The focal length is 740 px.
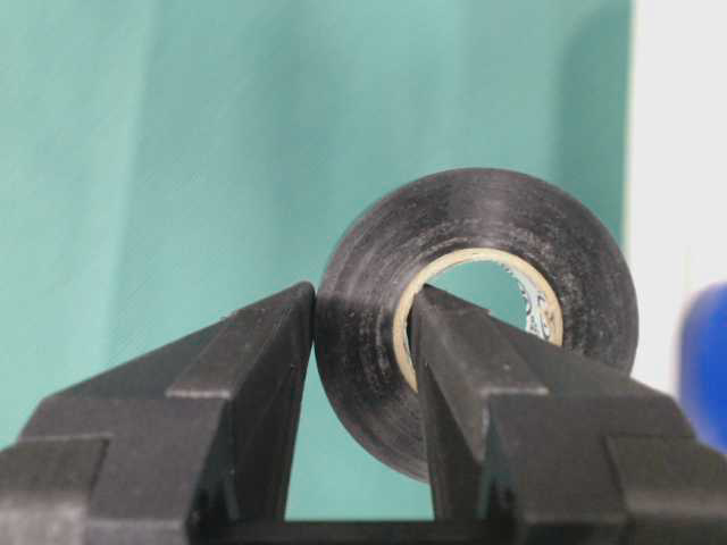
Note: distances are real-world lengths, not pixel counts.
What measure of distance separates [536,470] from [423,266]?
7.8cm

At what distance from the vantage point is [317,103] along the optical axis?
24.5 cm

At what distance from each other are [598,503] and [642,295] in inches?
7.09

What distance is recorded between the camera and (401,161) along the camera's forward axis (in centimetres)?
24.4

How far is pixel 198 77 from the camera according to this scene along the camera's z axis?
24.3 cm

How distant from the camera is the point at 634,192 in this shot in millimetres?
248

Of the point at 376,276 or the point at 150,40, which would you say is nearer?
the point at 376,276

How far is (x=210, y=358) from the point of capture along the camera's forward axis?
0.104 meters

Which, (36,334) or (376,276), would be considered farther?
(36,334)

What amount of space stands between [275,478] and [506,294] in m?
0.128

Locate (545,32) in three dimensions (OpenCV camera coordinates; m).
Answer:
(0.064, -0.087, 0.254)

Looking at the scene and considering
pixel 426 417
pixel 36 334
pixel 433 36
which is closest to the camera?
pixel 426 417

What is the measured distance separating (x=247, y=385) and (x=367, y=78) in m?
0.170

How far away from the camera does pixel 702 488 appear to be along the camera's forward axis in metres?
0.077

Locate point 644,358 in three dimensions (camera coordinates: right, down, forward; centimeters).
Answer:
(9.3, 2.4, 23.9)

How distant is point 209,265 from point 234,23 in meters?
0.082

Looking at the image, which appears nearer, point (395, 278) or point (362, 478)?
point (395, 278)

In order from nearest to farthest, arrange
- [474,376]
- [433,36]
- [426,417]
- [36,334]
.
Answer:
[474,376] → [426,417] → [36,334] → [433,36]

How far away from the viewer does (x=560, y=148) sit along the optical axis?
0.249 metres

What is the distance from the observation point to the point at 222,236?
237 mm

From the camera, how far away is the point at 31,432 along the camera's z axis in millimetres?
81

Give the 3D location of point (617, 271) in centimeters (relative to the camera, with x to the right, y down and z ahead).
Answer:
(5.4, -0.2, 15.4)

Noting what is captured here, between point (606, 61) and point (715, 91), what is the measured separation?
0.130 ft
